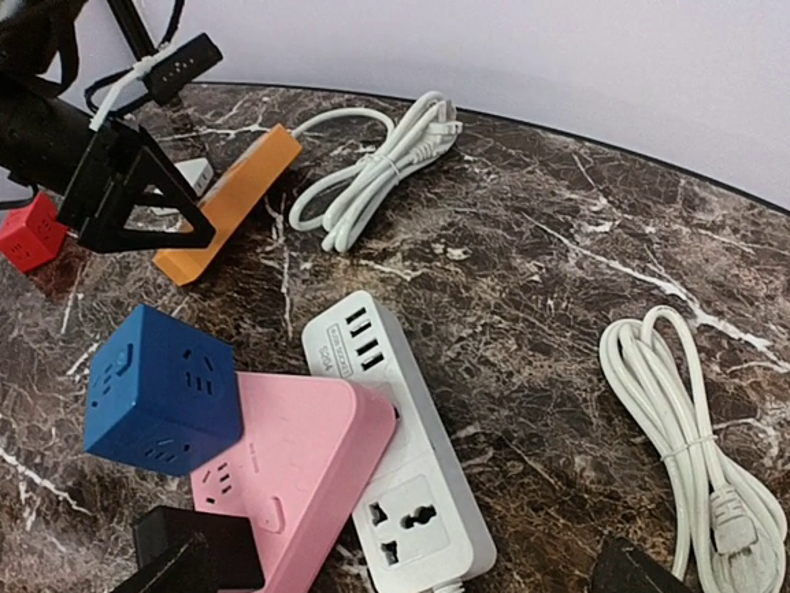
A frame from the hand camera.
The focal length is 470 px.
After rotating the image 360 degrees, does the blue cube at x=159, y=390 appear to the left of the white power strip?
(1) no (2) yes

2

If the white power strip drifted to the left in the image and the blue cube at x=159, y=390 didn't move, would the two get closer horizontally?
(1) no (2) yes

2

